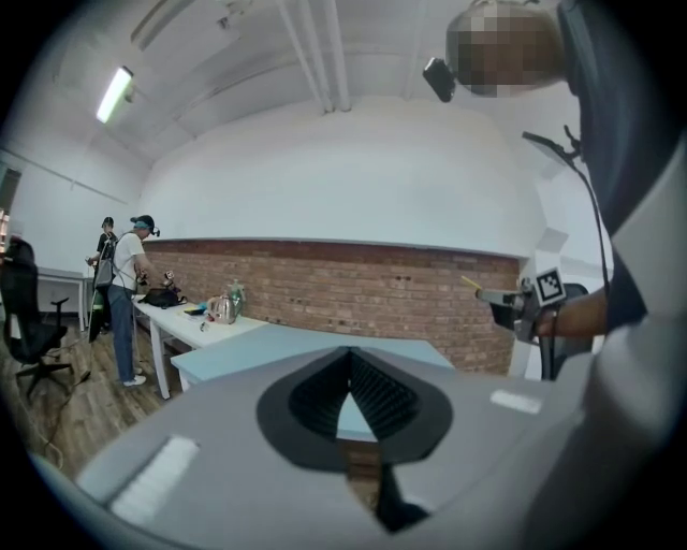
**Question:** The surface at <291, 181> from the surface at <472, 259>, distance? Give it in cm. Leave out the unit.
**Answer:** 152.2

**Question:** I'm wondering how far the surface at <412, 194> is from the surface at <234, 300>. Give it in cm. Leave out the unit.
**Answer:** 148.6

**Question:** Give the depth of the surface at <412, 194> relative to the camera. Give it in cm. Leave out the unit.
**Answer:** 101.8

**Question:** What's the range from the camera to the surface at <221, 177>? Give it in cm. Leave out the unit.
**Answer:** 128.1

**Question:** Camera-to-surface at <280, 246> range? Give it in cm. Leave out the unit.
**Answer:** 125.1

